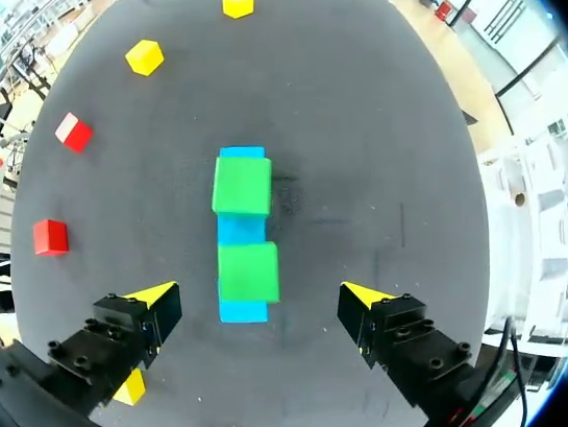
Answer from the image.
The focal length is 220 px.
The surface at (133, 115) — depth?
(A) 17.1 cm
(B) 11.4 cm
A
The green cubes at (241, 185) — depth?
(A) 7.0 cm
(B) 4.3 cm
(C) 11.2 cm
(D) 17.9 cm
C
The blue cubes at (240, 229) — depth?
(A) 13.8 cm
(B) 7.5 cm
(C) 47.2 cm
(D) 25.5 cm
A
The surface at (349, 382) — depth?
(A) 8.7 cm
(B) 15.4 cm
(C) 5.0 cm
B
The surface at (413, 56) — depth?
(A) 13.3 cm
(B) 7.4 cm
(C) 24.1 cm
C
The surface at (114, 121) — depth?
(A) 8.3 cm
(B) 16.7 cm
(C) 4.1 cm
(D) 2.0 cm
B
